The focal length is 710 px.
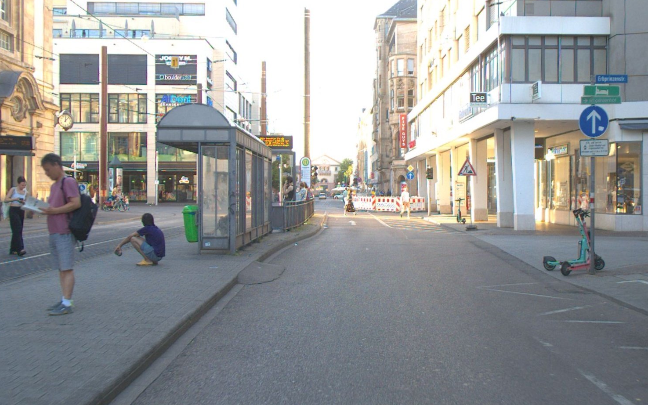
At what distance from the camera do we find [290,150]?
86.1 feet

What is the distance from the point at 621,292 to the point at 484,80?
71.3 ft

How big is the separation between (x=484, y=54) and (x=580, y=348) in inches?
1026

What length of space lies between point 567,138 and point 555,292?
23074mm

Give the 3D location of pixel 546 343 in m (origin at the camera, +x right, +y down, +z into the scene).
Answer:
(2.31, 1.40, 7.30)

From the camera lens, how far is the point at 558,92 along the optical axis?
90.1 feet

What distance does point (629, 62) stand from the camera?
26.6m

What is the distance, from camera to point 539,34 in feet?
90.7

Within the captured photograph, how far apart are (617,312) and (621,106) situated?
18.9m

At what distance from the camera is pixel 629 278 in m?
12.5

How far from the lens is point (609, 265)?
48.9 feet

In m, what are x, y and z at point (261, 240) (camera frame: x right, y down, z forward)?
(-1.66, 0.96, 18.95)

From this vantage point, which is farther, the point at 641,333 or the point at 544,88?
the point at 544,88

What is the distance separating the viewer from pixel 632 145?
27.2 meters

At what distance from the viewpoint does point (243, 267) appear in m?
12.8

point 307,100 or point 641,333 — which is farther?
point 307,100

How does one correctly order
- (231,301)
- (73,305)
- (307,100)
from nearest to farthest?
(73,305) → (231,301) → (307,100)

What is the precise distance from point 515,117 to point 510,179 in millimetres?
4914

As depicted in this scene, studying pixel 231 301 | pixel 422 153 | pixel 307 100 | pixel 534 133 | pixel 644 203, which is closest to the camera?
pixel 231 301

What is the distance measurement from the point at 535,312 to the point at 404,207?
4518 centimetres

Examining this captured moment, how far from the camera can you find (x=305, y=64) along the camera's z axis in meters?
46.6

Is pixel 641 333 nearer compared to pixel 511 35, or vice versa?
pixel 641 333

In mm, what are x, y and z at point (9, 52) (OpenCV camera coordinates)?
(-15882, -7259, 36655)
